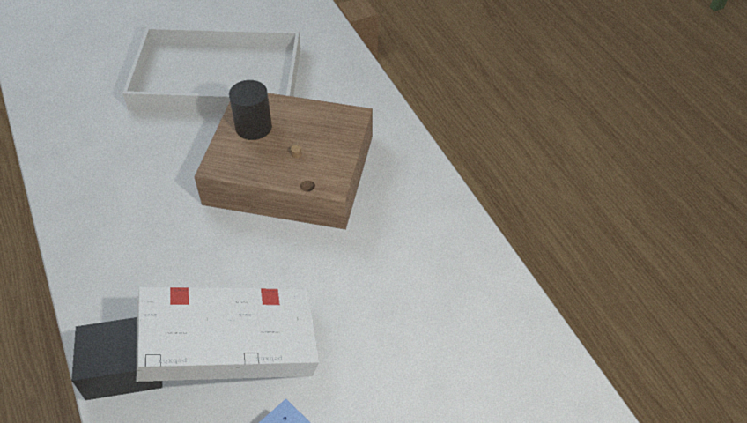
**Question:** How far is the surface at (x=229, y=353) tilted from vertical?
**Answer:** 73 degrees.

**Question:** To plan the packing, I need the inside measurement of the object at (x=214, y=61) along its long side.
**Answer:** 247 mm.

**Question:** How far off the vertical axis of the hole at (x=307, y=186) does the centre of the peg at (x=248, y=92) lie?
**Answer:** 139 mm.

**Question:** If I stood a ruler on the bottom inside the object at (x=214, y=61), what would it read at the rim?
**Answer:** 31 mm.

